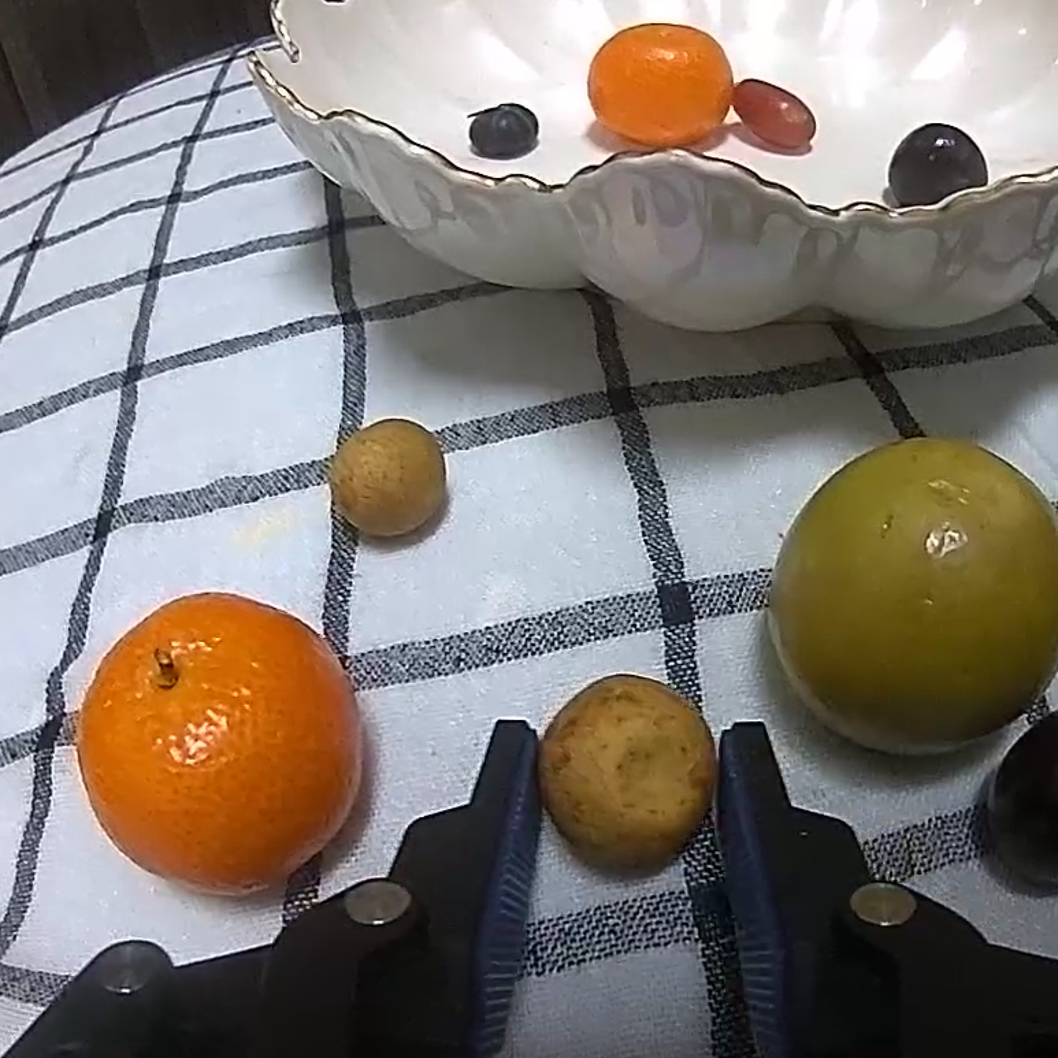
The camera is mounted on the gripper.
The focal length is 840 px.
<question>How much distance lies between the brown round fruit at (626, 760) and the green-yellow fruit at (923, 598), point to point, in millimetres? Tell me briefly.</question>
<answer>45 mm or so.</answer>
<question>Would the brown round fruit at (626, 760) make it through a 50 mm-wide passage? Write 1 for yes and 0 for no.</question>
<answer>1</answer>
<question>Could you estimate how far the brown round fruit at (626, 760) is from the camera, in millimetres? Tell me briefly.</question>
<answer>About 109 mm from the camera.</answer>
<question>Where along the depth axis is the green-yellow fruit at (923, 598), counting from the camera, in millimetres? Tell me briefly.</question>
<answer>105 mm, roughly.</answer>
